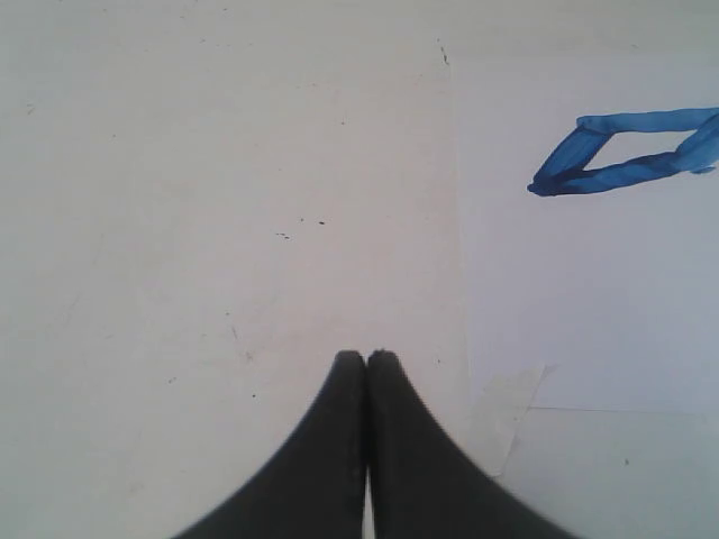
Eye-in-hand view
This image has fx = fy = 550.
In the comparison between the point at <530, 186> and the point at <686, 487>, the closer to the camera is the point at <686, 487>.
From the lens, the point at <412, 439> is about 81 millimetres away.
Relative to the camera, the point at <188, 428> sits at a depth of 241 millimetres.
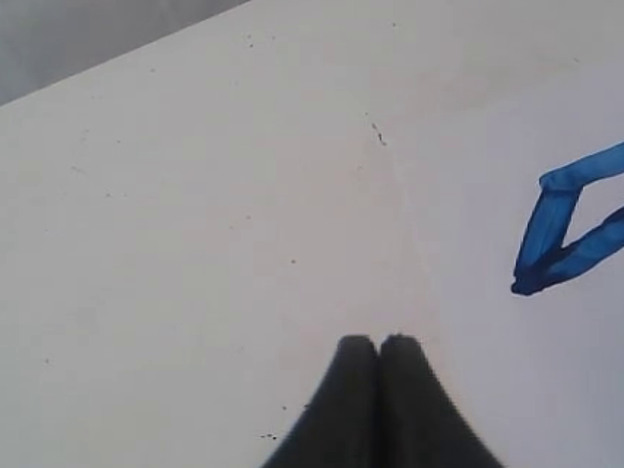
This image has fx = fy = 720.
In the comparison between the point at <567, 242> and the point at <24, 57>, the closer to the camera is the point at <567, 242>.
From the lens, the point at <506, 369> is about 363 millimetres away.
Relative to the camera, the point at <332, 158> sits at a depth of 512 millimetres.
